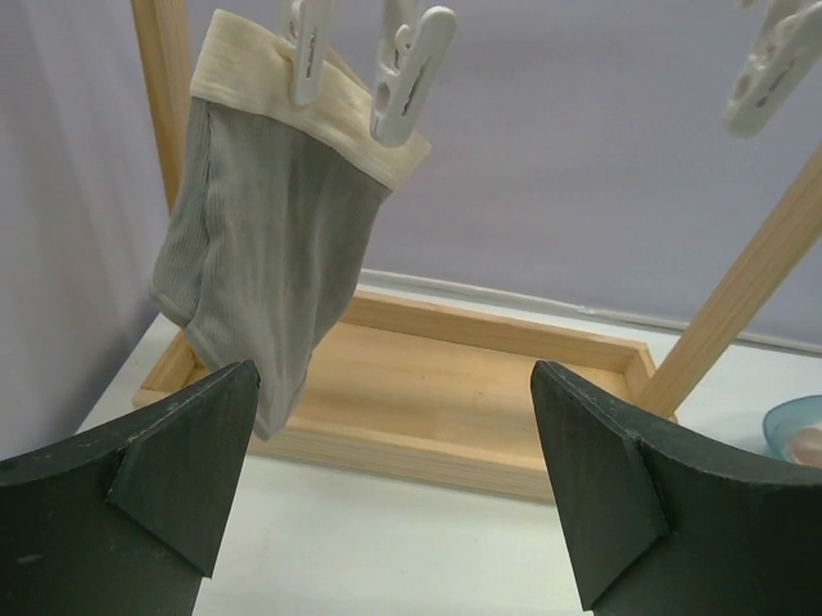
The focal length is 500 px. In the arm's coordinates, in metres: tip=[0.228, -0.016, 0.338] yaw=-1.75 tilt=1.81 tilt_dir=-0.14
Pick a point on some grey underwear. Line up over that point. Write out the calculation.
Grey underwear: at (257, 244)
Where the gripper would land: below the picture
Gap right in the picture ≈ -0.069 m
Gap up in the picture ≈ 0.110 m
Picture right, in the arm's axes = (cos(yaw), sin(yaw)) = (cos(-1.75), sin(-1.75)) = (-0.178, -0.984)
Picture up, in the arm's axes = (-sin(yaw), cos(yaw)) = (0.984, -0.178)
Move = gap right × picture right + gap up × picture up = -0.069 × (-0.178, -0.984) + 0.110 × (0.984, -0.178) = (0.121, 0.048) m
Target = tip + move = (0.228, -0.016) + (0.121, 0.048) = (0.349, 0.032) m
Distance to move = √(0.121² + 0.048²) = 0.130 m
Lined up to begin with (within 0.02 m)? 0.130 ≥ 0.02, so no
